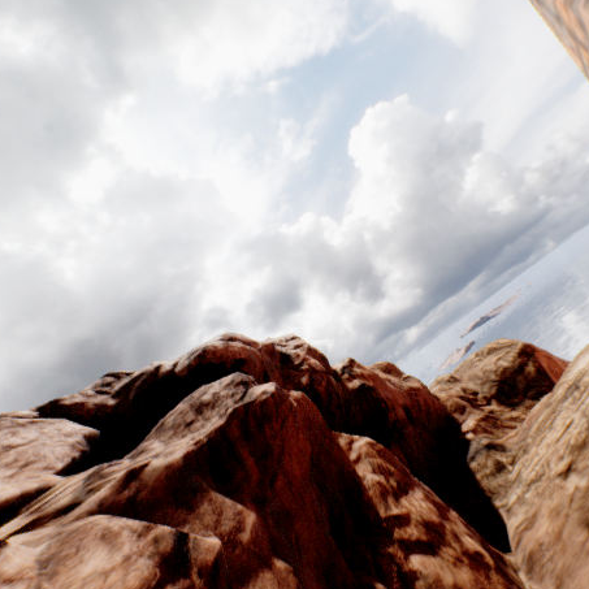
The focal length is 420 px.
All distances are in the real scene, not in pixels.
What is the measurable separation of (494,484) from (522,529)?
3.56 metres

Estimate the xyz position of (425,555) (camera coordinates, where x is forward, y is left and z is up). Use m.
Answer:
(9.17, -2.92, -5.74)

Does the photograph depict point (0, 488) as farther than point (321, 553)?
No

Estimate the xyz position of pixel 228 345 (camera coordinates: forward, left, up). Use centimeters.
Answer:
(1500, 231, -179)

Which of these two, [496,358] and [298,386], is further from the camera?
[496,358]

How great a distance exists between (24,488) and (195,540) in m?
4.49

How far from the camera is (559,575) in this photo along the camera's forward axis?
9605 mm

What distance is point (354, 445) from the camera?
13.5 m

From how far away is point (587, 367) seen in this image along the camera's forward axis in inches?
530

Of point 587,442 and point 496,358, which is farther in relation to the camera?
point 496,358

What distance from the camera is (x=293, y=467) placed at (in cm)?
962

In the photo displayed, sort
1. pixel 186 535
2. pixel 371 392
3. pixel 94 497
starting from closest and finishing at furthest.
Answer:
pixel 186 535, pixel 94 497, pixel 371 392

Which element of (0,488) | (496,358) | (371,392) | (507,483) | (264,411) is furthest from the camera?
(496,358)

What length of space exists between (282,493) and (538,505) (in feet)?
26.5

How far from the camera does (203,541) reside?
437 cm

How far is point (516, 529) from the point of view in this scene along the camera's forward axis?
40.2 ft

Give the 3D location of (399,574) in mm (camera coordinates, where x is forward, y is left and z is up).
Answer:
(8725, -2226, -5825)

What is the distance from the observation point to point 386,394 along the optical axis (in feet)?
65.1

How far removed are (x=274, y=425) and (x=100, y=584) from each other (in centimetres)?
693

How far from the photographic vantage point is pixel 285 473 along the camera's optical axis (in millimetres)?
9352

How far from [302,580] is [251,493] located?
1967 millimetres

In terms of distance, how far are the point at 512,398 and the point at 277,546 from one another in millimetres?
20297

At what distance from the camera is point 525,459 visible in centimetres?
1428
